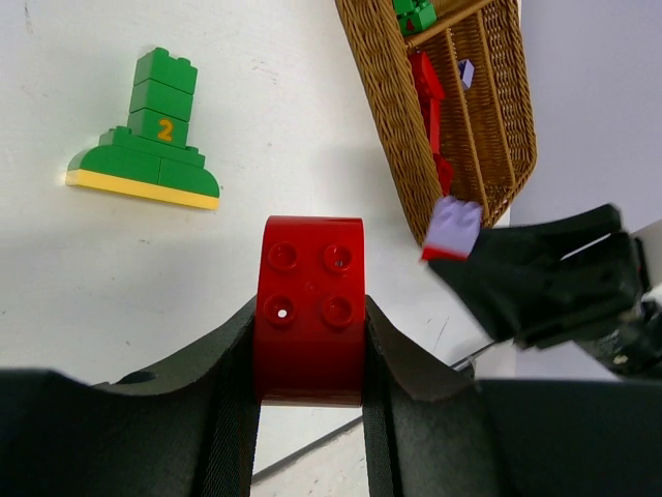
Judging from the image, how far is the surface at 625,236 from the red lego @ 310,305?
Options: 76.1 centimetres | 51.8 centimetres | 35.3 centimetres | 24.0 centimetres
24.0 centimetres
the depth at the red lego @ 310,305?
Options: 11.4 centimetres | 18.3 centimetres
11.4 centimetres
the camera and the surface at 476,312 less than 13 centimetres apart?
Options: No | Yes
No
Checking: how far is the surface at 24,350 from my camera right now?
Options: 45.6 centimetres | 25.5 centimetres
25.5 centimetres
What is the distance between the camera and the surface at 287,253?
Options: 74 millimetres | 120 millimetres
120 millimetres
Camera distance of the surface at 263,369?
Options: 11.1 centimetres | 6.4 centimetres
11.1 centimetres
